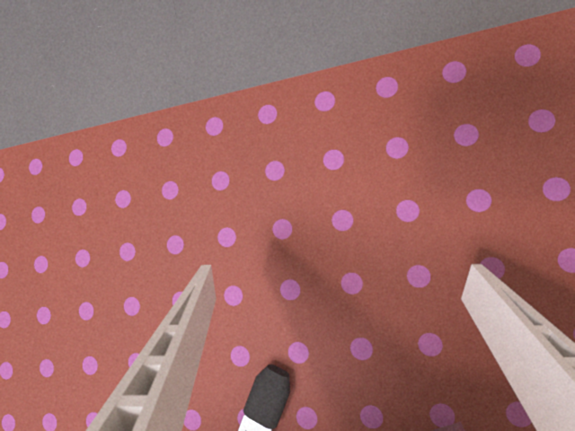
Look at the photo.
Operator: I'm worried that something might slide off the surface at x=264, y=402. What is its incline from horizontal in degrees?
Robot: 0°
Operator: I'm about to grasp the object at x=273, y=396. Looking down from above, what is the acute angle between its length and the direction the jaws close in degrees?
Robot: 68°
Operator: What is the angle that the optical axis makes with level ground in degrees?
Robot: 76°
